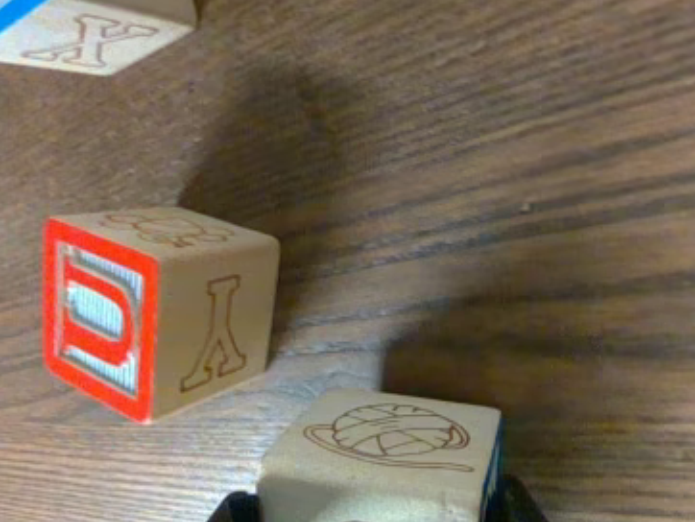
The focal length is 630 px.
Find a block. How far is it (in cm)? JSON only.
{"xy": [158, 273], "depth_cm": 9.6}
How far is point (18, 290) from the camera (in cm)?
17.2
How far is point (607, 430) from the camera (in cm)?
9.3
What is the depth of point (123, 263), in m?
0.100
